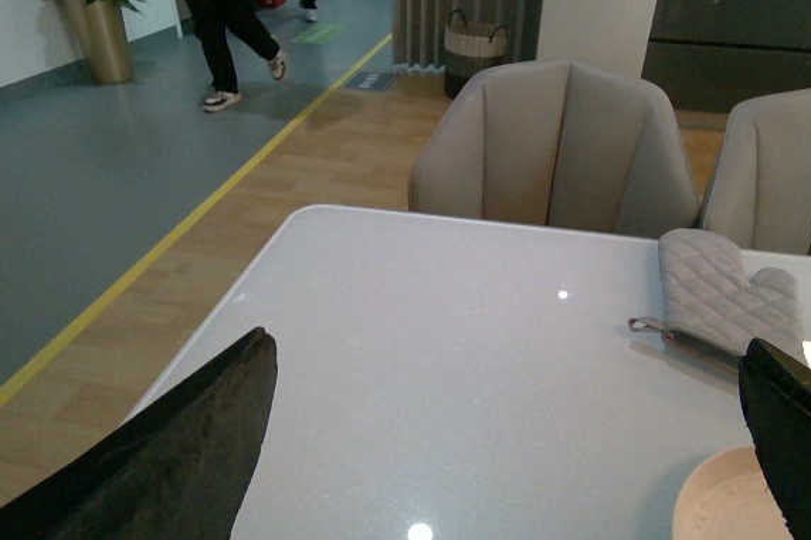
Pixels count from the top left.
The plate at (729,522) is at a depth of 16.8 inches.
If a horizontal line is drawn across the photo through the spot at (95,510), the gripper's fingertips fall above it.
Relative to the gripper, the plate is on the right.
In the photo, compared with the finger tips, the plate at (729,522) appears lower.
